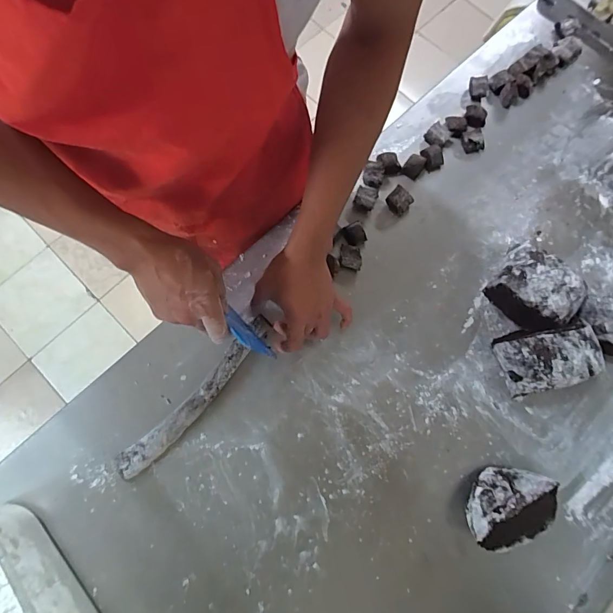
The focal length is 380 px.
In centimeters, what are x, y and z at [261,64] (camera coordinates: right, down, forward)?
(-3.2, -17.4, 27.1)

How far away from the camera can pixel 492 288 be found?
20.60 inches

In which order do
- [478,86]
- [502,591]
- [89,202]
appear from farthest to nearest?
[478,86] > [502,591] > [89,202]

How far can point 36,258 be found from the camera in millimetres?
1369

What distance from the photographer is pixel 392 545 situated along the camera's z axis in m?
0.459

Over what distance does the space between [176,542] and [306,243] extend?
1.280 ft

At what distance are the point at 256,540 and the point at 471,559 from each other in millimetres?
264

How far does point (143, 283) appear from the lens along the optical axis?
385 mm

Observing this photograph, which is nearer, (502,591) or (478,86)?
(502,591)

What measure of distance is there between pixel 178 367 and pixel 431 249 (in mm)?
397

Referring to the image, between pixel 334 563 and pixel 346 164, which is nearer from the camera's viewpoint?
pixel 346 164

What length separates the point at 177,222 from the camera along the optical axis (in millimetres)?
469

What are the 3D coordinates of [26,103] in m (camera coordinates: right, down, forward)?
(-0.162, -0.118, 0.219)

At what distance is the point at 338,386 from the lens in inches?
19.81

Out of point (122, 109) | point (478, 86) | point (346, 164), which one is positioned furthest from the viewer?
point (478, 86)

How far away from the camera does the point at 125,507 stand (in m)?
0.465

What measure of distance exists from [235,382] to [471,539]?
1.158 feet

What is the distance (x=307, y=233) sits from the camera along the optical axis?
43.0 centimetres

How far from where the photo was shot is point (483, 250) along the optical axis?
1.829 ft

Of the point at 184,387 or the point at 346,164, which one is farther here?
the point at 184,387

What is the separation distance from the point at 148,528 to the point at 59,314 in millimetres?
1132

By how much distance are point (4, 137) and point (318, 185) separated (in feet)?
0.927

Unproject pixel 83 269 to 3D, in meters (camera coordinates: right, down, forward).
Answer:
(-0.810, -0.134, 1.367)
